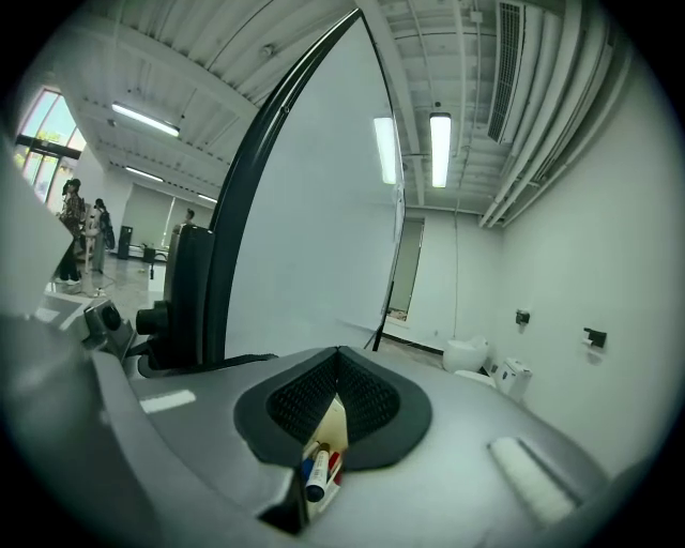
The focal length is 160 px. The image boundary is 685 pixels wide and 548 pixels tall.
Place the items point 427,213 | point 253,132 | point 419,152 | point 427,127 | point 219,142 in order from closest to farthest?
point 253,132 → point 427,127 → point 419,152 → point 219,142 → point 427,213

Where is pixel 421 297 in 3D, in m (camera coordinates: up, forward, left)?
(-0.511, 2.723, -1.441)

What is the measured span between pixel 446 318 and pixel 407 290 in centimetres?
86.3

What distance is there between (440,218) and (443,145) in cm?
178.7

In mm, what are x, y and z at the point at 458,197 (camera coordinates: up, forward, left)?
(1227, 2298, -2020)

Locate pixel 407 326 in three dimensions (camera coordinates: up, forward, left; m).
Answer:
(-1.072, 2.760, -1.214)

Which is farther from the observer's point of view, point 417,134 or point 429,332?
point 429,332

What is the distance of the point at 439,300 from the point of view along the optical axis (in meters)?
2.553

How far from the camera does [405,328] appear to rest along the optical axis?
2779mm

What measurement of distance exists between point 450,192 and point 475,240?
3.126 feet

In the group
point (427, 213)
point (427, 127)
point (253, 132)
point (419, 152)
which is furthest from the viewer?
point (427, 213)

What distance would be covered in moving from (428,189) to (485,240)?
1331 millimetres

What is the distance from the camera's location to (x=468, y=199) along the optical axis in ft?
7.335

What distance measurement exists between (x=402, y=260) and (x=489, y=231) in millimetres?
1690

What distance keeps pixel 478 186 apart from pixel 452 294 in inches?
70.58

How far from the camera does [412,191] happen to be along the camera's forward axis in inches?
102.00

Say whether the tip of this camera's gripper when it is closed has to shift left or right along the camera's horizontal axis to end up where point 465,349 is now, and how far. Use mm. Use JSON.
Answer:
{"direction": "right", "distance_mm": 1668}

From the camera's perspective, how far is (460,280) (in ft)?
7.877

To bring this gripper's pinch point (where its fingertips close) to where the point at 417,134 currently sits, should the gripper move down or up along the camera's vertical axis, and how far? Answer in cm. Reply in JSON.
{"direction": "up", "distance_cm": 152.8}

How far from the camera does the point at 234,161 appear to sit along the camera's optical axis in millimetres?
99

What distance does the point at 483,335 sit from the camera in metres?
2.071

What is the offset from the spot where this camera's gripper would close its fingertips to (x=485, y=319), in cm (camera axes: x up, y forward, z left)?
(-79.0, 198.9, -239.6)

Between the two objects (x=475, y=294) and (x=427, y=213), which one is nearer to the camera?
(x=475, y=294)

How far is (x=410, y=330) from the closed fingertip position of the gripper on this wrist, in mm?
3097

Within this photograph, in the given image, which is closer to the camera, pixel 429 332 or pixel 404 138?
pixel 404 138

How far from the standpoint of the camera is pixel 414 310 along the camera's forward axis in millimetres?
2745

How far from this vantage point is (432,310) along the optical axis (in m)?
2.583
